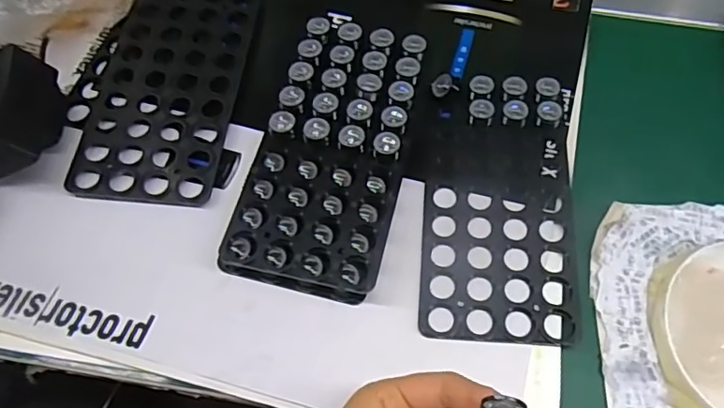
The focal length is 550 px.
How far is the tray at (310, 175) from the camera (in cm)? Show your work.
Edges: (359, 20), (290, 289)
True span ≈ 19.0 cm
Apparent span = √((359 − 290)² + (289 − 20)²) = 278 px
Distance = focal length × true span / apparent span = 550 × 19.0 / 278 = 37.6 cm
